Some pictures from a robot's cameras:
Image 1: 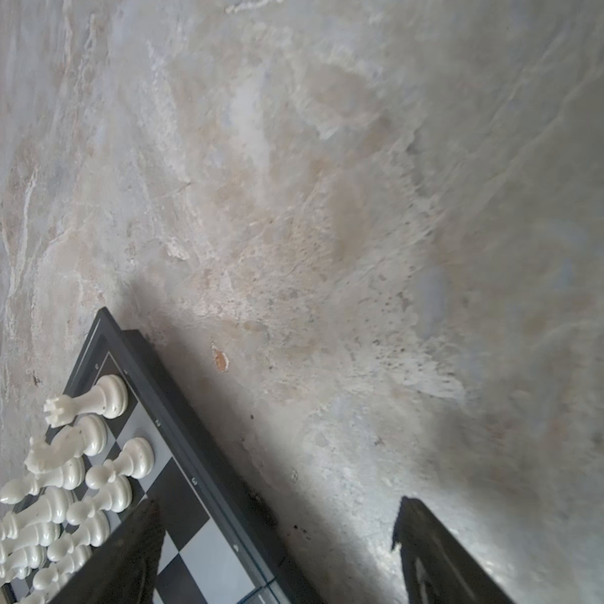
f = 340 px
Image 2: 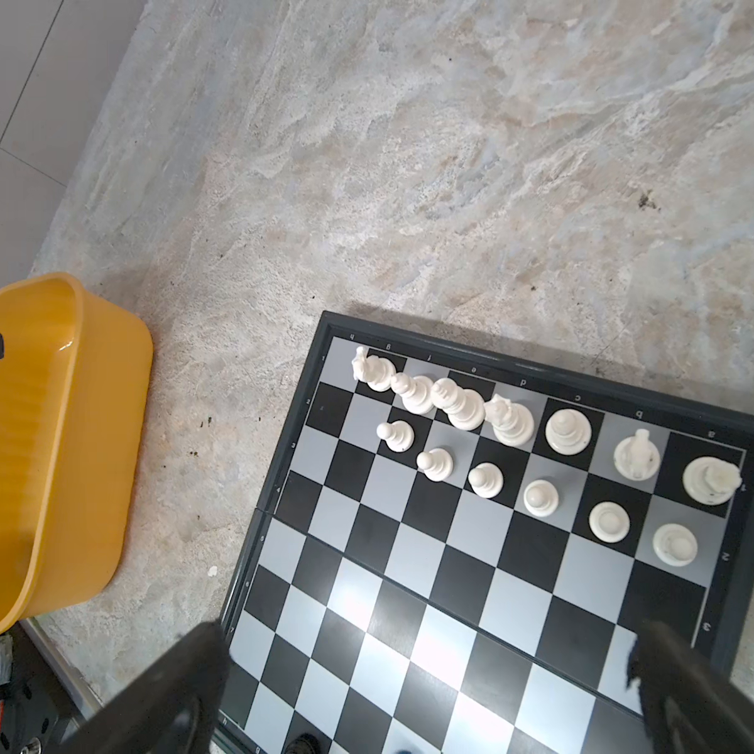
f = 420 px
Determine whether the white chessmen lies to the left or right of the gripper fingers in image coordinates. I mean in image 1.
left
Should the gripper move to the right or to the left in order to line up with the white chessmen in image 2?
right
